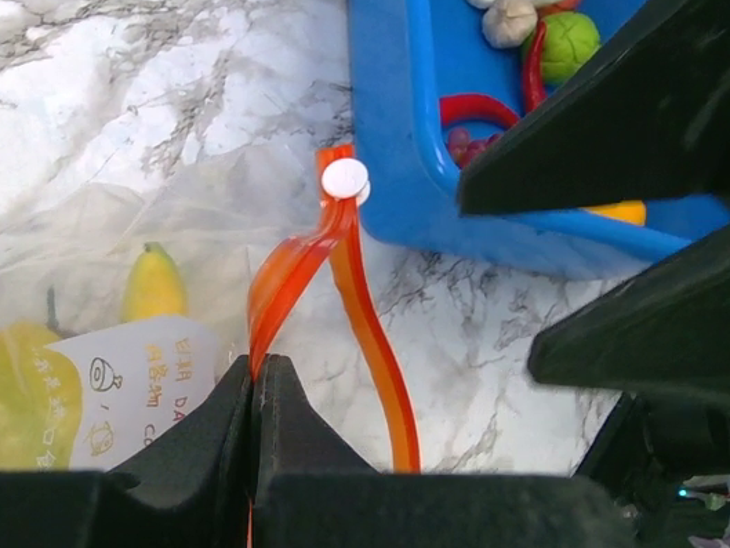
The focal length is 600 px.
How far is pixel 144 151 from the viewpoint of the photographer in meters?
0.39

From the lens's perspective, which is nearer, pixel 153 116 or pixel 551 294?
pixel 153 116

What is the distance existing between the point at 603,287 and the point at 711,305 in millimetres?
493

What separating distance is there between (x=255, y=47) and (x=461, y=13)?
0.795 ft

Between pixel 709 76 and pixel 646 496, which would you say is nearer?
pixel 709 76

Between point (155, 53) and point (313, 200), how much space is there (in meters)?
0.15

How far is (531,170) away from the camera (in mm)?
177

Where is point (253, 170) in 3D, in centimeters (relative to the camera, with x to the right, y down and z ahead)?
(-8.1, -7.4, 42.5)

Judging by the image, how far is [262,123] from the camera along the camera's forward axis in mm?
444

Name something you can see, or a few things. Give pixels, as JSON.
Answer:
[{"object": "banana", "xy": [152, 283]}, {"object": "zipper strip", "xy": [294, 275]}]

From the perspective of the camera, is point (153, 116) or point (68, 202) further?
point (153, 116)

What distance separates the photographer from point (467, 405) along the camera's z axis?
0.45m

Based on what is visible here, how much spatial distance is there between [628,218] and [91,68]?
0.42 meters

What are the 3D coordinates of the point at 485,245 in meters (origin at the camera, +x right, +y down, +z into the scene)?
(0.085, -0.021, 0.452)

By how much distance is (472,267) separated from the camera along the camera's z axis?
50.5 cm

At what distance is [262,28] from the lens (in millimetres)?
476

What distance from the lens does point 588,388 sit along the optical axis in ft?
0.42

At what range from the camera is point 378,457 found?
0.40 meters
